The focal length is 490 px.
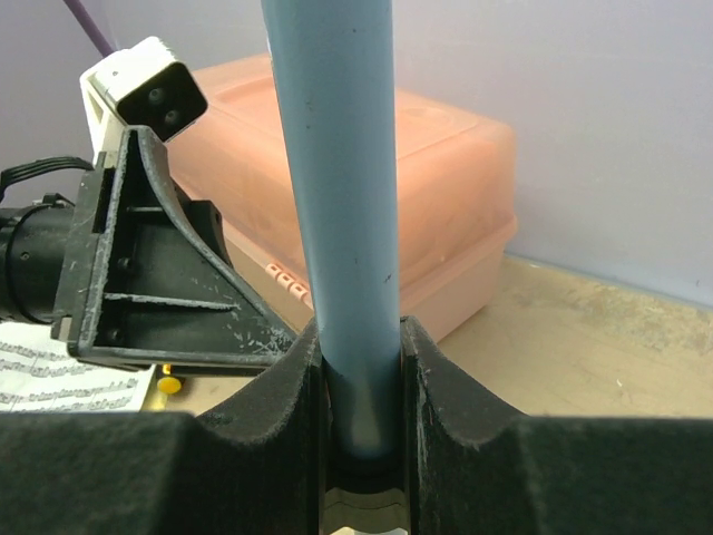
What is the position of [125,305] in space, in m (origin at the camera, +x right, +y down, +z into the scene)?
(-0.092, 0.015, 0.194)

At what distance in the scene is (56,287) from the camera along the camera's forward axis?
215 mm

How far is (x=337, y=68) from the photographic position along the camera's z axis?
7.2cm

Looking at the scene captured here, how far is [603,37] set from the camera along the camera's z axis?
456 millimetres

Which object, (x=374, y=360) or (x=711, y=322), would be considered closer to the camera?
(x=374, y=360)

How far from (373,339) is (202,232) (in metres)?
0.191

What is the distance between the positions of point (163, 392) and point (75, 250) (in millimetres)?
319

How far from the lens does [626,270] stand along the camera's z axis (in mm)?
561

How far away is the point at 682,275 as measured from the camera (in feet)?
1.744

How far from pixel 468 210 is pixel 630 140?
22.4 cm

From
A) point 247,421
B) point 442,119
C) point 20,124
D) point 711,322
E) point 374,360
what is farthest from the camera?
point 20,124

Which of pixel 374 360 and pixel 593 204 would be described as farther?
pixel 593 204

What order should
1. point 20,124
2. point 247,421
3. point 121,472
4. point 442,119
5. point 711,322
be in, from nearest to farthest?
1. point 121,472
2. point 247,421
3. point 442,119
4. point 711,322
5. point 20,124

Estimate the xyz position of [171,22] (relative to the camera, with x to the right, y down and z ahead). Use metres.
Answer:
(-0.281, -0.370, 0.742)

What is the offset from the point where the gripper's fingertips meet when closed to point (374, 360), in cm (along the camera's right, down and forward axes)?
(0.1, 0.3, -4.4)

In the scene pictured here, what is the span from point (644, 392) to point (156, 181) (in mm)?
444

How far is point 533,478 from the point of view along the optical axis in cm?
3.4

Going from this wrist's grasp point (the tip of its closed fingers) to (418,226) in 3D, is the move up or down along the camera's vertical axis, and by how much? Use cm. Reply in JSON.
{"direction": "up", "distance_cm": 4.8}

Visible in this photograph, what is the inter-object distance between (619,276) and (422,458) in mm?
571

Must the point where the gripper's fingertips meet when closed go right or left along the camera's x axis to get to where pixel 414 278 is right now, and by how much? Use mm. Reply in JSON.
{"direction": "right", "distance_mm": 44}

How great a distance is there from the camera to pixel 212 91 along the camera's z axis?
52.6 centimetres

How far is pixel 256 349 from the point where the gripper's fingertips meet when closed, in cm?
6.3

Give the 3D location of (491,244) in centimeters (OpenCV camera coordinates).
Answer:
(12.6, -2.1, 44.6)

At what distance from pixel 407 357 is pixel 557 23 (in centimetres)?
48.1

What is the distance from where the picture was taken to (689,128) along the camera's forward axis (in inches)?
17.95

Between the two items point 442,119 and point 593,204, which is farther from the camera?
point 593,204

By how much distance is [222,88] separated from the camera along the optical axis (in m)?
0.533
